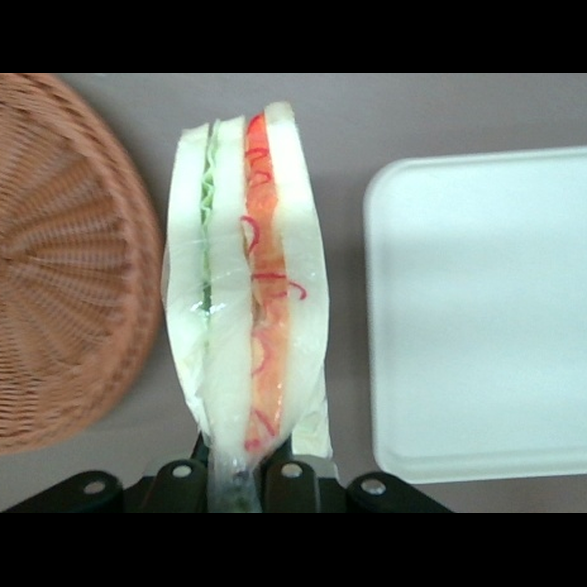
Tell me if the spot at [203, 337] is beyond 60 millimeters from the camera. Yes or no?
yes
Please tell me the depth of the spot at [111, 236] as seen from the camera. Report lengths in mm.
358 millimeters
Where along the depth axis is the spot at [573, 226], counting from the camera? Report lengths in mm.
369 millimeters
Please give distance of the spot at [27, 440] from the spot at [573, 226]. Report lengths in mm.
437 millimeters
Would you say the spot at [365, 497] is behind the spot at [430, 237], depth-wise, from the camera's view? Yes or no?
no
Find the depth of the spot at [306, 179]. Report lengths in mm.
170 millimeters
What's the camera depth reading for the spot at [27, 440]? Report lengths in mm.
361 millimeters
